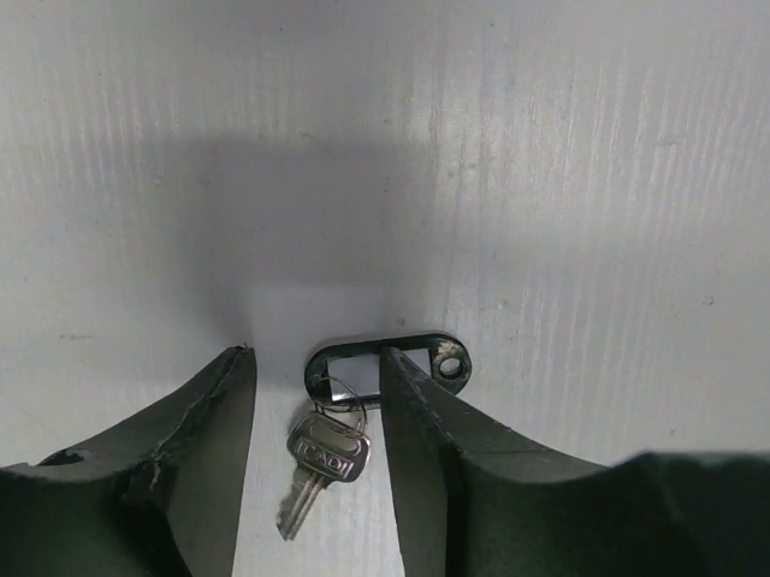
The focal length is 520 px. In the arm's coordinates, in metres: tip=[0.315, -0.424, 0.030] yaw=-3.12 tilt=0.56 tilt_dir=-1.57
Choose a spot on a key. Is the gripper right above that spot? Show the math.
Key: at (330, 447)
Where the gripper would land: (316, 359)
Error right in the image ≈ 0.004 m
Error up in the image ≈ -0.027 m
Image right, in the arm's axes = (cos(yaw), sin(yaw)) = (cos(-3.12), sin(-3.12)) = (-1.000, -0.022)
Image up, in the arm's axes = (-sin(yaw), cos(yaw)) = (0.022, -1.000)
Move = error right × image right + error up × image up = 0.004 × (-1.000, -0.022) + (-0.027) × (0.022, -1.000) = (-0.005, 0.027) m
Goal = tip + move = (0.315, -0.424) + (-0.005, 0.027) = (0.310, -0.397) m
Distance to move = √((-0.005)² + 0.027²) = 0.027 m
Lined up (within 0.02 m)? 0.027 ≥ 0.02, so no
